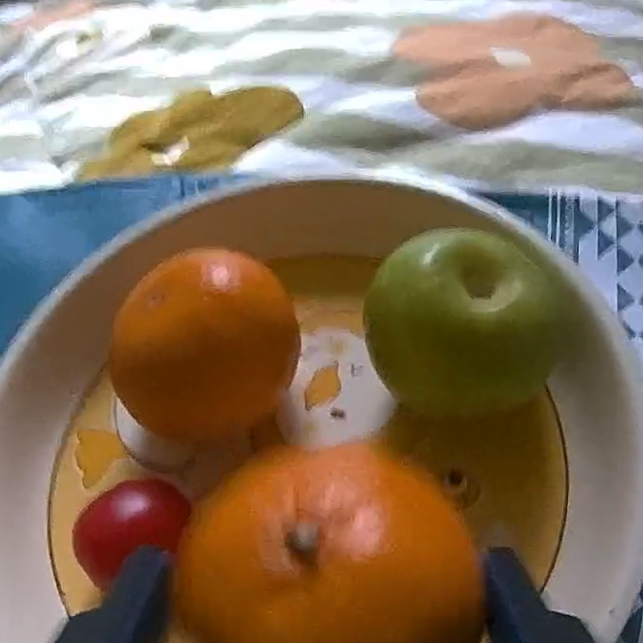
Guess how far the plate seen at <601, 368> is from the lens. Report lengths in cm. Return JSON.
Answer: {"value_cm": 14.8}
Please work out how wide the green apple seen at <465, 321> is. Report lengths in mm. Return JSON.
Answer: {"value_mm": 53}
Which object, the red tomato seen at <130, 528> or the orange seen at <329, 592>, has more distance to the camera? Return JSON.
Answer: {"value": "red tomato"}
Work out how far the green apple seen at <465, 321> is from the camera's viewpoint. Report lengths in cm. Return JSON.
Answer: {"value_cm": 13.7}
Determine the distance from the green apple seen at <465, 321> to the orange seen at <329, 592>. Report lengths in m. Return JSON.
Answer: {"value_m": 0.078}
